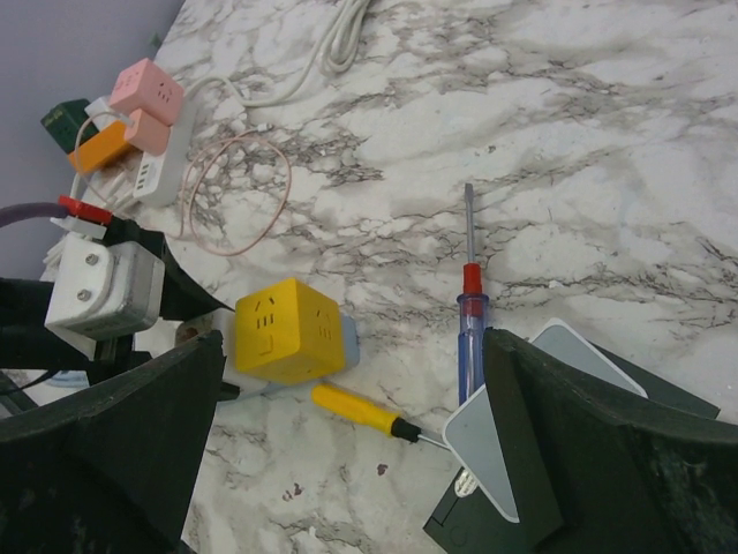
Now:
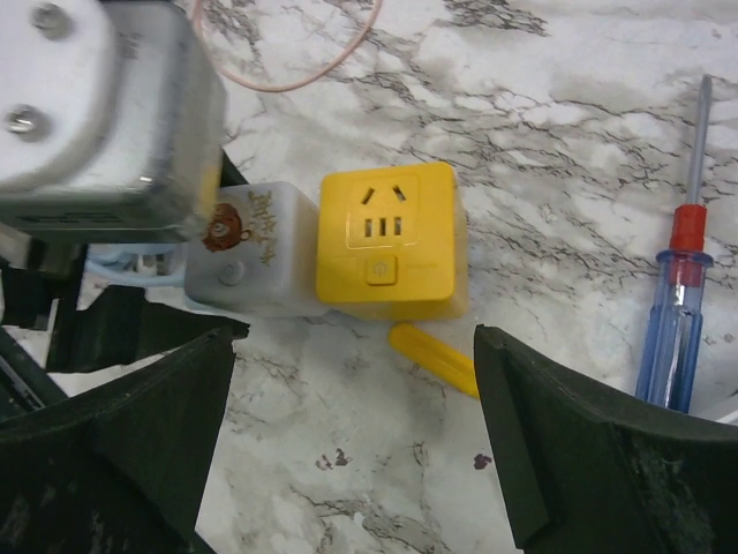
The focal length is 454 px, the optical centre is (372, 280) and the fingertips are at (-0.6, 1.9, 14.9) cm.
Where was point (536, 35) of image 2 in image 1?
[378, 180]
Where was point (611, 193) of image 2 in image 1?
[433, 267]
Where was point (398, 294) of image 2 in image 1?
[274, 356]
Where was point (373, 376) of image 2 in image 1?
[310, 427]
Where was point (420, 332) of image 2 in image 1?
[332, 389]
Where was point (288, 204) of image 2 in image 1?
[223, 321]
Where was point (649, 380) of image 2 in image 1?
[463, 384]
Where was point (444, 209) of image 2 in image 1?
[292, 302]
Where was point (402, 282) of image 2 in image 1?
[275, 349]
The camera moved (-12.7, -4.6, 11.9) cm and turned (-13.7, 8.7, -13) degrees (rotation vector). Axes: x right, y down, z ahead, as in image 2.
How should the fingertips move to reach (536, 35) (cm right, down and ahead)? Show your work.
Match in image 1: (378, 180)
Lens distortion: small
With the camera's turn undone = (378, 180) rotated by (13.7, -8.7, 13) degrees = (344, 53)
Shift in x = 344 - 536 = -192 px
Pixels from centre = 344 - 372 = -28 px
Depth = (focal length * move right - pixels from centre * move ahead) / shift = (454 * (-12.7) - (-28) * 11.9) / (-192) = (-5765.8 - (-333.2)) / (-192) = -5432.6 / (-192) = 28.3 cm
Right of the camera: about 10.4 cm
Down from the camera: about -15.5 cm
Offset = (right, down, depth) - fingertips = (10.4, -15.5, 28.3) - (-0.6, 1.9, 14.9) = (11.0, -17.4, 13.4) cm
Between the fingers? no
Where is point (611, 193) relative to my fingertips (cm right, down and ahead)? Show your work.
Match in image 1: (433, 267)
Lens distortion: small
With the camera's turn undone = (433, 267) rotated by (13.7, -8.7, 13) degrees = (379, 164)
Shift in x = 379 - 611 = -232 px
Pixels from centre = 379 - 372 = 7 px
Depth = (focal length * move right - pixels from centre * move ahead) / shift = (454 * (-12.7) - 7 * 11.9) / (-232) = (-5765.8 - 83.3) / (-232) = -5849.1 / (-232) = 25.2 cm
Right of the camera: about 13.4 cm
Down from the camera: about -4.9 cm
Offset = (right, down, depth) - fingertips = (13.4, -4.9, 25.2) - (-0.6, 1.9, 14.9) = (14.0, -6.8, 10.3) cm
Between the fingers? no
